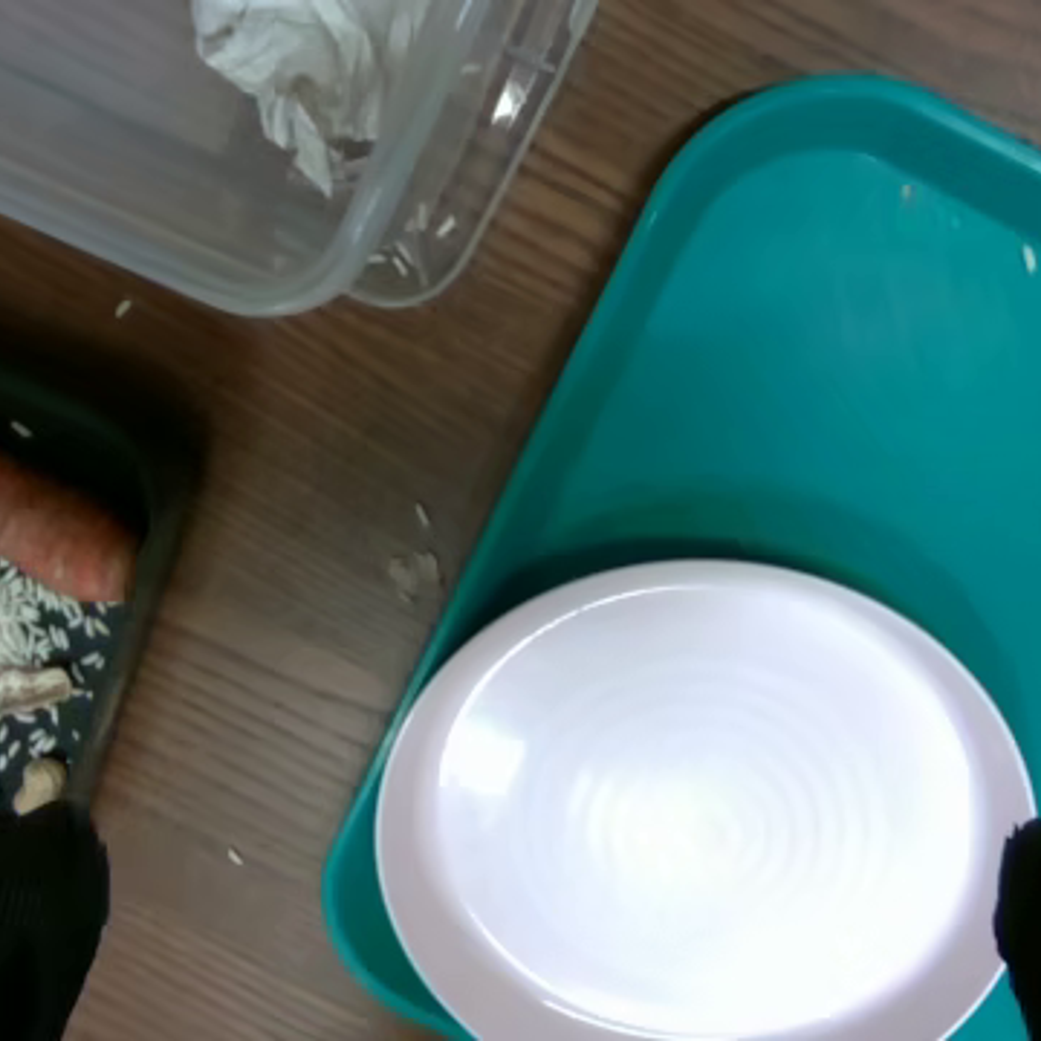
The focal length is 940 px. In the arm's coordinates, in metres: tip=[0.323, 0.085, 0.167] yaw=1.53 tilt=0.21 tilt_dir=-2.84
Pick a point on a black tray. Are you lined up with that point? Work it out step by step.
Black tray: pixel (111, 443)
Spot straight below the gripper: (598, 484)
Offset right in the picture: about -0.135 m
Offset up in the picture: about 0.011 m
Picture right, in the arm's axes = (cos(yaw), sin(yaw)) = (cos(1.53), sin(1.53)) = (0.041, 0.999)
Picture up, in the arm's axes = (-sin(yaw), cos(yaw)) = (-0.999, 0.041)
Move = offset right * picture right + offset up * picture up = -0.135 * (0.041, 0.999) + 0.011 * (-0.999, 0.041) = (-0.017, -0.134) m
New position = tip + move = (0.323, 0.085) + (-0.017, -0.134) = (0.306, -0.049) m
Distance to move = sqrt((-0.017)^2 + (-0.134)^2) = 0.135 m
Lined up (within 0.02 m)? 0.135 >= 0.02, so no
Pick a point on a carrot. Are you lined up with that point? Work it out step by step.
Carrot: pixel (36, 521)
Spot straight below the gripper: (598, 484)
Offset right in the picture: about -0.150 m
Offset up in the picture: about -0.008 m
Picture right, in the arm's axes = (cos(yaw), sin(yaw)) = (cos(1.53), sin(1.53)) = (0.041, 0.999)
Picture up, in the arm's axes = (-sin(yaw), cos(yaw)) = (-0.999, 0.041)
Move = offset right * picture right + offset up * picture up = -0.150 * (0.041, 0.999) + (-0.008) * (-0.999, 0.041) = (0.002, -0.150) m
New position = tip + move = (0.323, 0.085) + (0.002, -0.150) = (0.325, -0.065) m
Distance to move = sqrt(0.002^2 + (-0.150)^2) = 0.150 m
Lined up (within 0.02 m)? 0.150 >= 0.02, so no
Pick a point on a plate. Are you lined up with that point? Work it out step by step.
Plate: pixel (709, 796)
Spot straight below the gripper: (598, 484)
Offset right in the picture: about 0.036 m
Offset up in the picture: about -0.097 m
Picture right, in the arm's axes = (cos(yaw), sin(yaw)) = (cos(1.53), sin(1.53)) = (0.041, 0.999)
Picture up, in the arm's axes = (-sin(yaw), cos(yaw)) = (-0.999, 0.041)
Move = offset right * picture right + offset up * picture up = 0.036 * (0.041, 0.999) + (-0.097) * (-0.999, 0.041) = (0.098, 0.032) m
New position = tip + move = (0.323, 0.085) + (0.098, 0.032) = (0.421, 0.117) m
Distance to move = sqrt(0.098^2 + 0.032^2) = 0.103 m
Lined up (within 0.02 m)? 0.103 >= 0.02, so no
